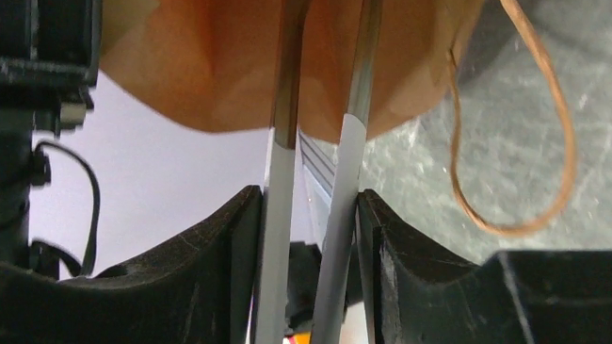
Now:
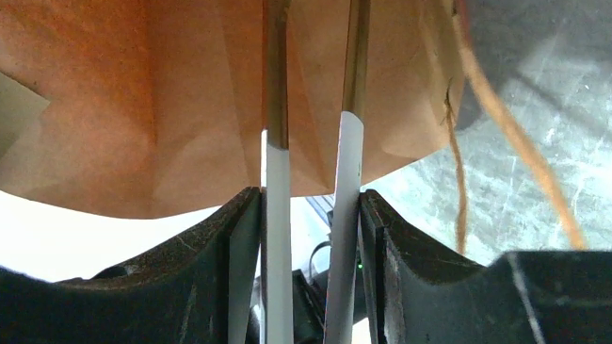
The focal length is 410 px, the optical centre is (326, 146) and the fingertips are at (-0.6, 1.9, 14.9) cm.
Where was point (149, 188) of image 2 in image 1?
[208, 109]
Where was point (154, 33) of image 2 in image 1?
out of view
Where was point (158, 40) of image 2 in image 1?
out of view
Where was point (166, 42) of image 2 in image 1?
out of view
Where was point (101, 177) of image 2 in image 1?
[173, 90]
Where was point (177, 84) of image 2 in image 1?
[236, 28]
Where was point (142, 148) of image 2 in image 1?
[204, 75]
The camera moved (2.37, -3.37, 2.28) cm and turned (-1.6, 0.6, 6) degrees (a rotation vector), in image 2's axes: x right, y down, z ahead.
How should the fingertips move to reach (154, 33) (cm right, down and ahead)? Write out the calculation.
Match in image 1: out of view, so can't triangulate
Estimated depth ≈ 24.5 cm
Right of the camera = (x - centre x) * depth / focal length = (154 - 326) * 24.5 / 410 = -10.3 cm
Down from the camera = (y - centre y) * depth / focal length = (33 - 146) * 24.5 / 410 = -6.8 cm
From the fingertips = (right, down, depth) - fingertips = (-10.3, -6.8, 24.5) - (-0.6, 1.9, 14.9) = (-9.7, -8.7, 9.6) cm
Between the fingers? no
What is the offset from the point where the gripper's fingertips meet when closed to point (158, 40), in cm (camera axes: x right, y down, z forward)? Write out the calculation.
Match in image 1: out of view, so can't triangulate
Estimated depth ≈ 24.5 cm
Right of the camera = (x - centre x) * depth / focal length = (158 - 326) * 24.5 / 410 = -10.0 cm
Down from the camera = (y - centre y) * depth / focal length = (40 - 146) * 24.5 / 410 = -6.3 cm
From the fingertips = (right, down, depth) - fingertips = (-10.0, -6.3, 24.5) - (-0.6, 1.9, 14.9) = (-9.4, -8.2, 9.6) cm
Between the fingers? no
